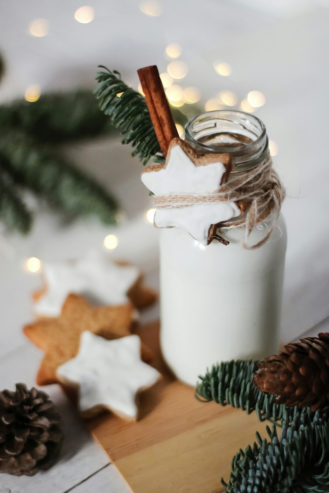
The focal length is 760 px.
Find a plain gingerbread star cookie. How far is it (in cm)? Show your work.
Location: (71, 331)
Edges: (42, 349), (130, 303)
Size in the image = √((130 − 42)² + (349 − 303)²) = 99 px
True size ≈ 5.5 cm
Depth = focal length × true size ÷ size in the image = 760 × 5.5 ÷ 99 = 42.2 cm
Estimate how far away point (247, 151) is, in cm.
32.7
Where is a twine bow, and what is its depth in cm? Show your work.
Location: (244, 192)
Edges: (154, 205), (284, 195)
Size in the image = √((284 − 154)² + (205 − 195)²) = 130 px
True size ≈ 5.7 cm
Depth = focal length × true size ÷ size in the image = 760 × 5.7 ÷ 130 = 33.3 cm
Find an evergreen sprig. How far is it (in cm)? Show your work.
Location: (240, 391)
Edges: (205, 374), (293, 416)
Size in the image = √((293 − 205)² + (416 − 374)²) = 98 px
True size ≈ 4.6 cm
Depth = focal length × true size ÷ size in the image = 760 × 4.6 ÷ 98 = 35.7 cm
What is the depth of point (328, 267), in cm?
45.6
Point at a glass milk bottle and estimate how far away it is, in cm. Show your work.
Location: (218, 272)
Edges: (192, 384), (236, 112)
Size in the image = √((236 − 192)² + (384 − 112)²) = 276 px
True size ≈ 13.1 cm
Depth = focal length × true size ÷ size in the image = 760 × 13.1 ÷ 276 = 36.1 cm
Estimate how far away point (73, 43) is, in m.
0.554
